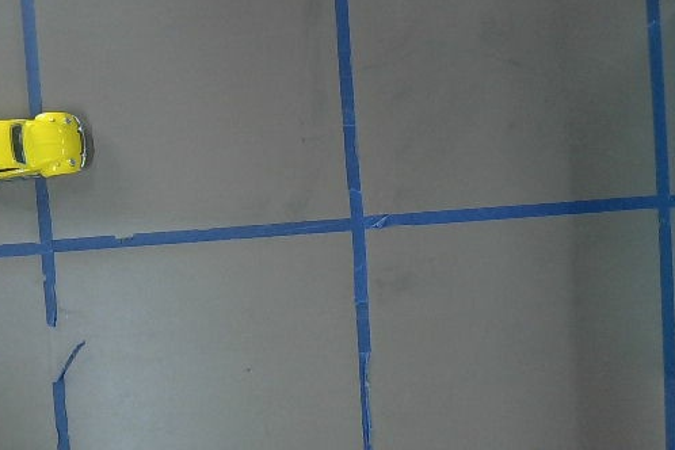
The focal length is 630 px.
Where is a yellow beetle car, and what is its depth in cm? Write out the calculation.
Pixel: (0, 149)
Opposite edges: (8, 119), (14, 177)
Apparent span = sqrt((14 - 8)^2 + (177 - 119)^2) = 58 px
Real span: about 4.3 cm
Distance from the camera = focal length * real span / apparent span = 630 * 4.3 / 58 = 46.7 cm
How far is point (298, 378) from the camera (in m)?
0.501
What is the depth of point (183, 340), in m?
0.501
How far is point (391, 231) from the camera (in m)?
0.493
